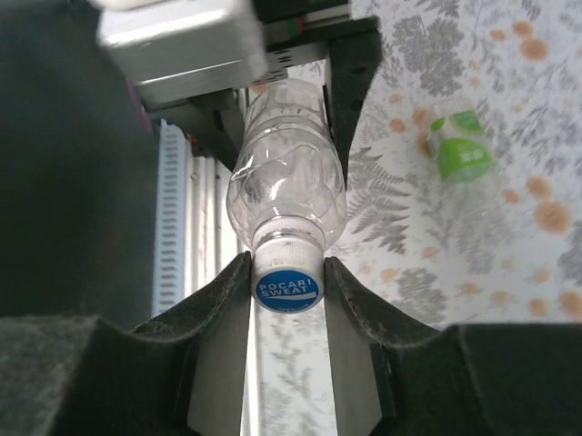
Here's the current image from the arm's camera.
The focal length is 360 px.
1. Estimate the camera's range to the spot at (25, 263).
48.7 centimetres.
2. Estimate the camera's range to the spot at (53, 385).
3.1 centimetres.
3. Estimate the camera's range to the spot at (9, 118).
56.8 centimetres.
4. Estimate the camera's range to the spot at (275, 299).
13.9 centimetres.
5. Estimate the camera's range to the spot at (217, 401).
8.0 centimetres.
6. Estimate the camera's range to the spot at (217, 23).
9.0 centimetres.
